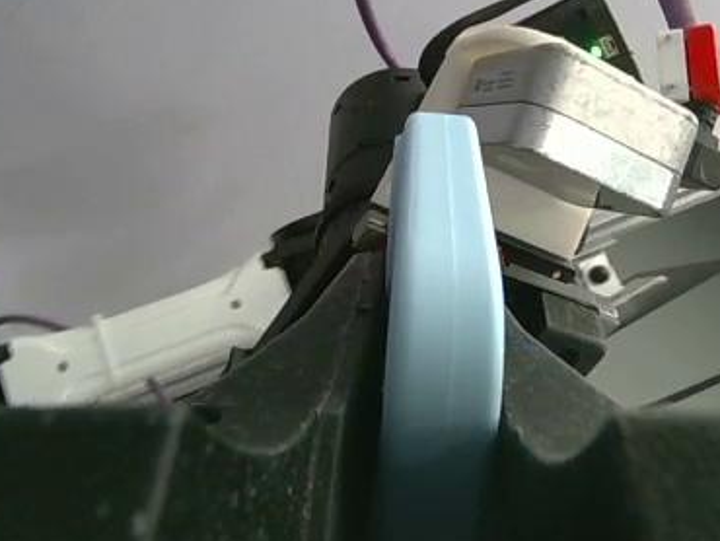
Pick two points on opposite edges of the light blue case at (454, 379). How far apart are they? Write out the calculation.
Real size: about 1.3 cm
Opposite edges: (385, 377), (503, 381)
Apparent size = sqrt((503 - 385)^2 + (381 - 377)^2) = 118 px
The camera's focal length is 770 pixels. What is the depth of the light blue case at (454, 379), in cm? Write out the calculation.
Distance from the camera = focal length * real size / apparent size = 770 * 1.3 / 118 = 8.5 cm
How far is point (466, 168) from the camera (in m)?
0.11
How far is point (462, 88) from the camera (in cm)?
18.1
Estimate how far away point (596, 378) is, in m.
3.27
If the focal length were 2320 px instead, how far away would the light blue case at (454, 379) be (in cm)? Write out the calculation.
Distance from the camera = focal length * real size / apparent size = 2320 * 1.3 / 118 = 25.6 cm
